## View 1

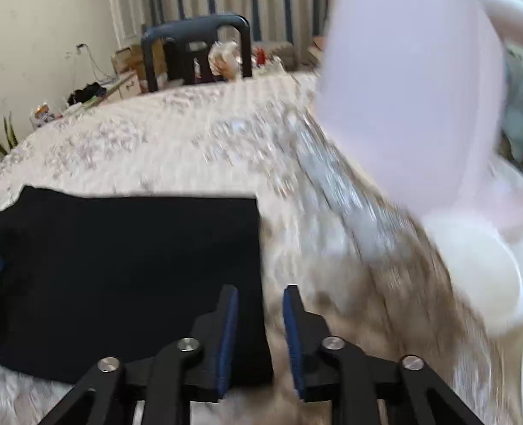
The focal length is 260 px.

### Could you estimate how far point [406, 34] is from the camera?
That's 9.3 cm.

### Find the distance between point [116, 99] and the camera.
I'd estimate 213.6 cm.

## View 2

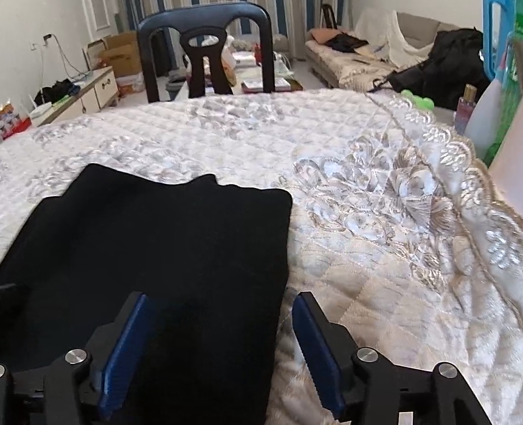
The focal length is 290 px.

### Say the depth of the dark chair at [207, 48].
Somewhere near 69.6 cm.

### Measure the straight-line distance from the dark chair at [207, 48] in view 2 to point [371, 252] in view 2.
I'd say 72.4 cm.

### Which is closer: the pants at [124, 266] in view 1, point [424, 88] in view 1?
It's point [424, 88] in view 1.

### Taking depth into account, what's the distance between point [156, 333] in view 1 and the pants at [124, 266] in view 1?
Close to 6.6 cm.

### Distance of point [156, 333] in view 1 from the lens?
15.1 cm.

